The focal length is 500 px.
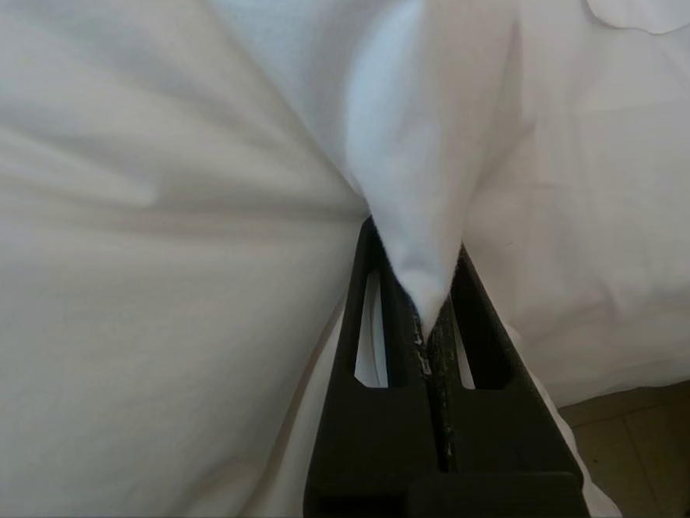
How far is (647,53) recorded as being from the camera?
152mm

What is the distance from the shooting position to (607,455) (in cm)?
63.1

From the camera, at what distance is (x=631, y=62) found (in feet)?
0.498

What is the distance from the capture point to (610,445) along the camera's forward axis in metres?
0.633

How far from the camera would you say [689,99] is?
0.497 feet

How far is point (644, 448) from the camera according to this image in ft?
2.045

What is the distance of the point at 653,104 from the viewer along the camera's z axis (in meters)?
0.152
